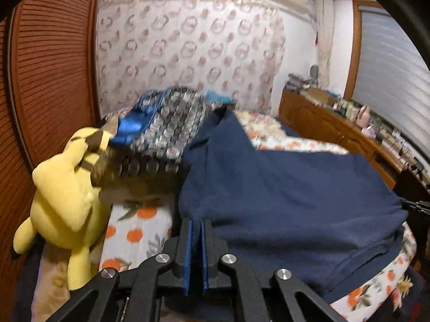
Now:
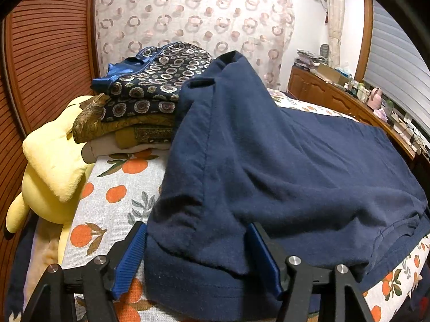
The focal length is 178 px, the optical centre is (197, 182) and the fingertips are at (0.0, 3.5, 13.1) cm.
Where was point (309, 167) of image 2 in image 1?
[284, 209]
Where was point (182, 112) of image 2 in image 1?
[184, 173]
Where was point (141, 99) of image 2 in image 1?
[151, 160]
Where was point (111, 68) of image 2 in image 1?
[121, 121]
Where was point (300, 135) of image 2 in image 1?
[280, 180]
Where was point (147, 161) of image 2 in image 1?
[156, 208]
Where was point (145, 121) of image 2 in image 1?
[154, 177]
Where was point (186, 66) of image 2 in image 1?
[185, 119]
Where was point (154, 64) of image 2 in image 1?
[156, 117]
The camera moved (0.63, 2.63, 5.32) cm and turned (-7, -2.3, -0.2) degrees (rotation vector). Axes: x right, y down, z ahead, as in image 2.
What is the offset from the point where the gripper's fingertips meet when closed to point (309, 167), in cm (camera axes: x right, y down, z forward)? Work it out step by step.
Same point in image 1: (284, 209)
Lens distortion: too large to triangulate
Estimated depth ≈ 14.5 cm
Right of the camera ≈ 10.7 cm
Down from the camera ≈ -1.4 cm
Offset = (right, down, depth) - fingertips = (10.7, -1.4, 14.5) - (0.0, 3.5, 13.1) = (10.7, -4.9, 1.4) cm
Between the fingers? no
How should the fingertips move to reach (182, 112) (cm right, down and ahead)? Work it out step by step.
Same point in image 1: (184, 173)
Lens distortion: too large to triangulate
Estimated depth ≈ 14.0 cm
Right of the camera ≈ -1.2 cm
Down from the camera ≈ -5.8 cm
Offset = (right, down, depth) - fingertips = (-1.2, -5.8, 14.0) - (0.0, 3.5, 13.1) = (-1.2, -9.3, 0.9) cm
Between the fingers? no
